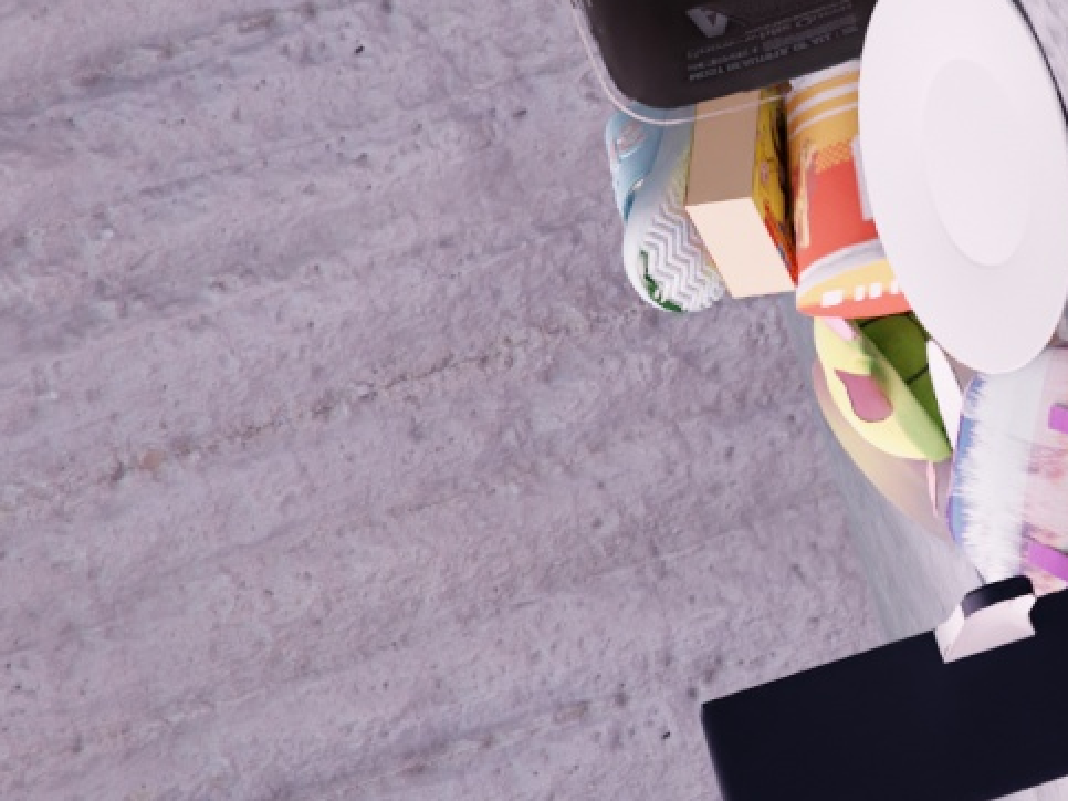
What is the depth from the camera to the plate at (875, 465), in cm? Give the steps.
Opposite edges: (815, 372), (948, 540)
Physical size across the view ≈ 15.4 cm
Apparent size = √((948 - 815)² + (540 - 372)²) = 214 px
Focal length ≈ 2030 px
Distance = focal length · physical size / apparent size = 2030 · 15.4 / 214 = 146.1 cm
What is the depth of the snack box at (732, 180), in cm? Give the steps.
Opposite edges: (729, 95), (743, 297)
Physical size across the view ≈ 11.9 cm
Apparent size = √((743 - 729)² + (297 - 95)²) = 202 px
Distance = focal length · physical size / apparent size = 2030 · 11.9 / 202 = 119.6 cm
